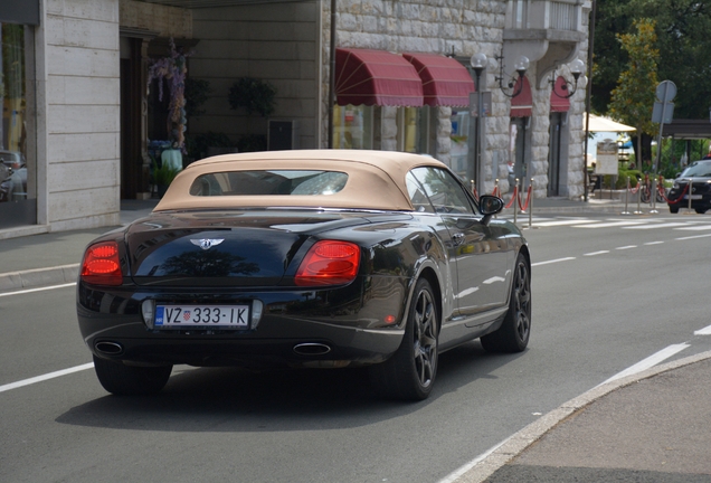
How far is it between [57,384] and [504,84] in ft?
98.5

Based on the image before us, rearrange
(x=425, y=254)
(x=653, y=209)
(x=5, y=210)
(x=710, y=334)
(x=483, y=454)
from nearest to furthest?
(x=483, y=454) → (x=425, y=254) → (x=710, y=334) → (x=5, y=210) → (x=653, y=209)

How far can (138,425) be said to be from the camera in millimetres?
6570

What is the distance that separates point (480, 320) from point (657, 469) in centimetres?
297

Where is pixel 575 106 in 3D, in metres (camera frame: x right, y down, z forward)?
(7.18, -4.41, 42.25)

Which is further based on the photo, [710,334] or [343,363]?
[710,334]

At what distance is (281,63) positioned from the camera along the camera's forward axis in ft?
94.1

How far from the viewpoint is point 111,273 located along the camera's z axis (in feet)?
22.1

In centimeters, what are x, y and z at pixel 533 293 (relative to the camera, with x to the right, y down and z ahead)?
(187, 55, 1358)

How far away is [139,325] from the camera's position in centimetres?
660

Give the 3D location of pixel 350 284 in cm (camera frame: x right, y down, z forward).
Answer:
(-3, 22, 657)

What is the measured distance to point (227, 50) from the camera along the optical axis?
29266mm

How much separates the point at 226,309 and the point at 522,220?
23.0 m

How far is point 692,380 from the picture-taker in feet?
25.0

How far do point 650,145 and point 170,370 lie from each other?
63628 mm

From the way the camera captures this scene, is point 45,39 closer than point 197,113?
Yes

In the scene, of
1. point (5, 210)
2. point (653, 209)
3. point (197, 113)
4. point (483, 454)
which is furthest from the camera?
point (653, 209)

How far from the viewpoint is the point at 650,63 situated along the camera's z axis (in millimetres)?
56094

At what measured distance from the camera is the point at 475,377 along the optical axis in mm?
8133

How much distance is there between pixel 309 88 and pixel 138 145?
404 cm

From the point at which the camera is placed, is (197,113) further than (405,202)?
Yes

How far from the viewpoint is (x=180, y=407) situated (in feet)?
23.1

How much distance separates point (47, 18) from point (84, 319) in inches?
532
